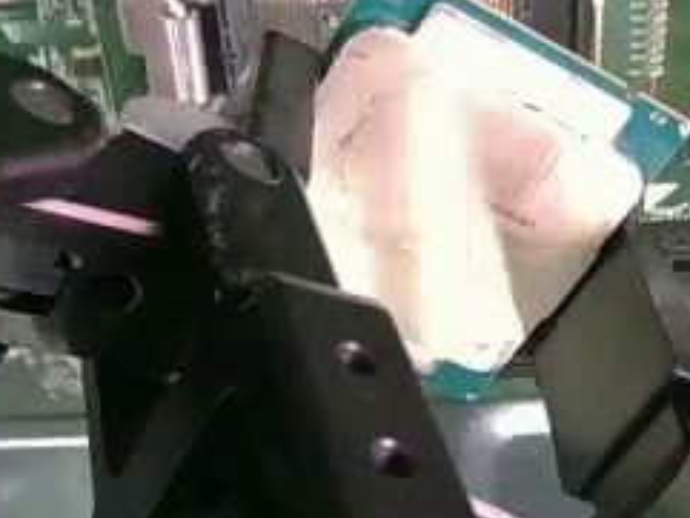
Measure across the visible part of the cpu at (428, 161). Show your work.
Physical size ≈ 4.2 cm
Edge pixels: (316, 87), (588, 268)
Size in the image = √((588 - 316)² + (268 - 87)²) = 327 px
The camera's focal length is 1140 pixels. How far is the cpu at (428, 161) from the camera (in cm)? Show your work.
Distance = focal length × physical size / size in the image = 1140 × 4.2 / 327 = 14.6 cm
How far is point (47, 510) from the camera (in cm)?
24.8
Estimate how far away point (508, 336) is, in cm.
15.6
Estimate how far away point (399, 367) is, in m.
0.09
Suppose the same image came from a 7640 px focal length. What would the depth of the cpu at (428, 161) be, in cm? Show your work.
Distance = focal length × physical size / size in the image = 7640 × 4.2 / 327 = 98.1 cm
